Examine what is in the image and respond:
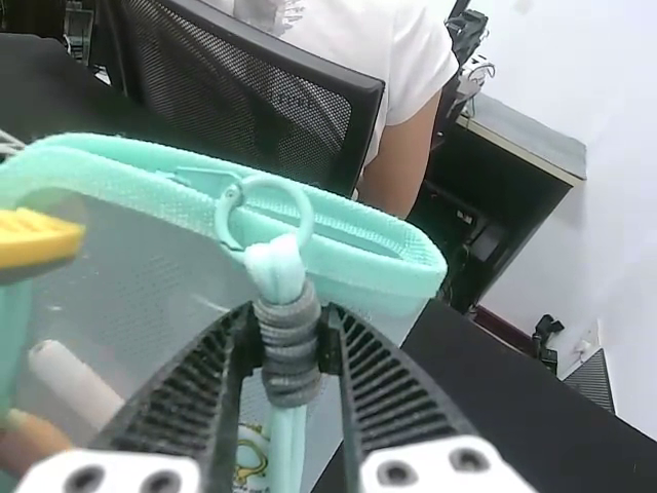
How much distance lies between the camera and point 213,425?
85 mm

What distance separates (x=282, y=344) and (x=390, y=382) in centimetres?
3.6

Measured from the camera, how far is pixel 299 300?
12.1 cm

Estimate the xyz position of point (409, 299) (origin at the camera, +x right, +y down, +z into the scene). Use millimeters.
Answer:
(29, 20, 158)

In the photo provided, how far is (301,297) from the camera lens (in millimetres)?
122

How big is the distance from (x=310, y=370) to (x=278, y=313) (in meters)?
0.02

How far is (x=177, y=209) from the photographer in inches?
5.32

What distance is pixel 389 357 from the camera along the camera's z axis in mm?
103

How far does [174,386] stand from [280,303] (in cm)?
3.5

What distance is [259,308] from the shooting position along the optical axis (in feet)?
0.40

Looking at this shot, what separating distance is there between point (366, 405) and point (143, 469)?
41 mm

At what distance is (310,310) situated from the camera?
0.401 ft

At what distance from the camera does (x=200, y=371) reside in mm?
97

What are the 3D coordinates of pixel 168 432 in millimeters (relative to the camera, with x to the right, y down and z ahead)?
(-27, 34, 82)

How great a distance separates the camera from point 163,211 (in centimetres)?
13.6

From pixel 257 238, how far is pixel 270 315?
1.12 inches

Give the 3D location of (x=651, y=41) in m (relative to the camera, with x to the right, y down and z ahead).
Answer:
(1.017, -0.614, 1.431)
